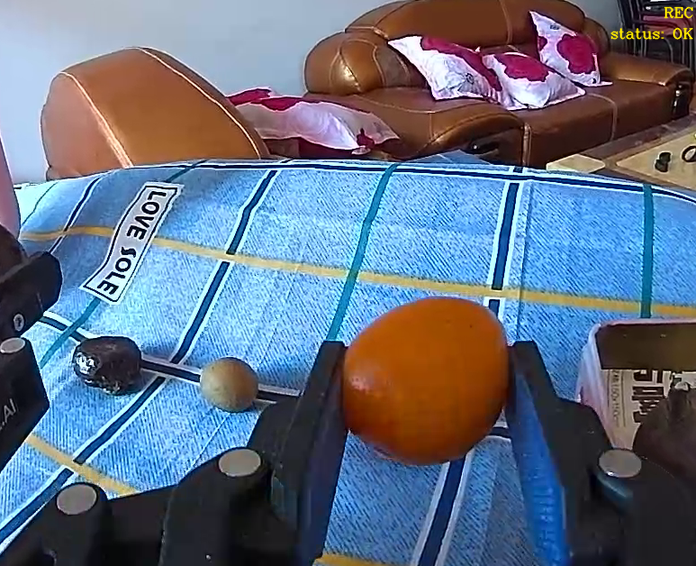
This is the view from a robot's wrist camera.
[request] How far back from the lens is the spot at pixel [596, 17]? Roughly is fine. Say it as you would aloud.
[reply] Three hundred thirty-seven centimetres
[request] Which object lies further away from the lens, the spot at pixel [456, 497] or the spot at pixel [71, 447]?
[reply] The spot at pixel [71, 447]
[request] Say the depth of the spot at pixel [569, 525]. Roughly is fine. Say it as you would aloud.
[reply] Seven centimetres
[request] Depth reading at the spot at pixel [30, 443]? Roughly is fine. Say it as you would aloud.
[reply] Twenty-three centimetres
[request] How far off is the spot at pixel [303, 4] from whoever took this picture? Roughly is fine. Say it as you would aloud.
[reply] Two hundred thirty centimetres
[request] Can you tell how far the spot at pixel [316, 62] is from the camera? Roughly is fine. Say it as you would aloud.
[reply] Two hundred thirty-seven centimetres
